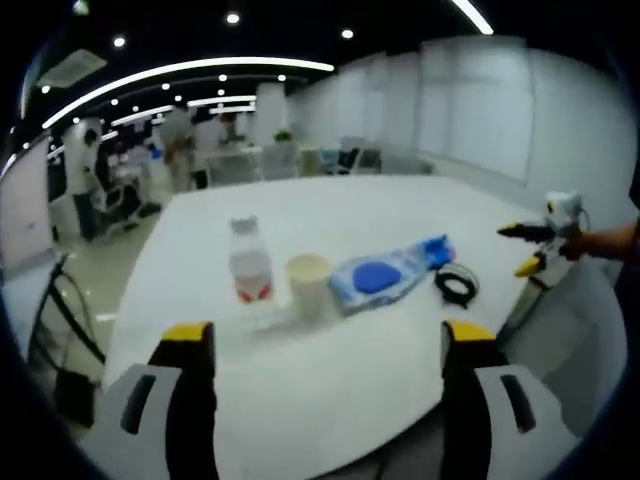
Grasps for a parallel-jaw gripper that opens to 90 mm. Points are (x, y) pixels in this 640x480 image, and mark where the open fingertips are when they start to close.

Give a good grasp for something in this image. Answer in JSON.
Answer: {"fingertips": [[280, 279], [336, 280]]}

